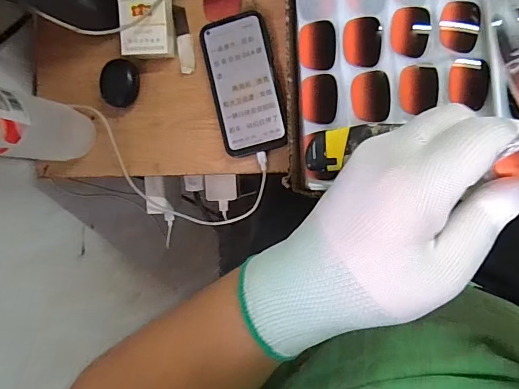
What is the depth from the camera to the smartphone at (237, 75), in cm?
47.9
